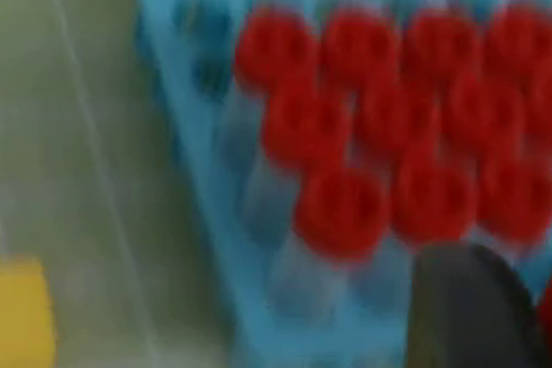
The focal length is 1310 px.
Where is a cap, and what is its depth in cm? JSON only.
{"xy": [341, 205], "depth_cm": 42.9}
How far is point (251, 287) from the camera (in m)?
0.485
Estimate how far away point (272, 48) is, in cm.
49.1
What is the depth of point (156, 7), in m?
0.581
